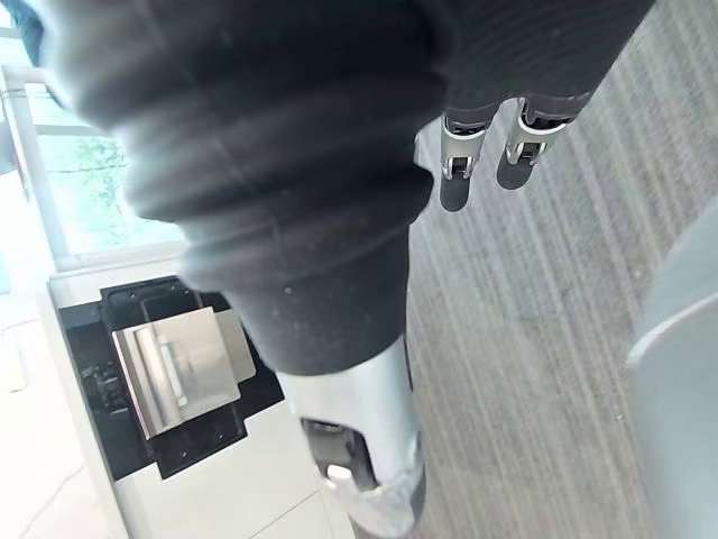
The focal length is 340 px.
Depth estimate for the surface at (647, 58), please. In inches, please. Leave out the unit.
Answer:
17.3
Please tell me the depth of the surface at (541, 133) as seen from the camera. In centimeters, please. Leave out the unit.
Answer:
15.3
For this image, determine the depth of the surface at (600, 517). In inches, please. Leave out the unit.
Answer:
23.2
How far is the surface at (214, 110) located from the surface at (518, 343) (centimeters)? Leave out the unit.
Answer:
69.3
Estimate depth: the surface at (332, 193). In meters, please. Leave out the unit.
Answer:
0.056
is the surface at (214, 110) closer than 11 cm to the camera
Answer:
yes
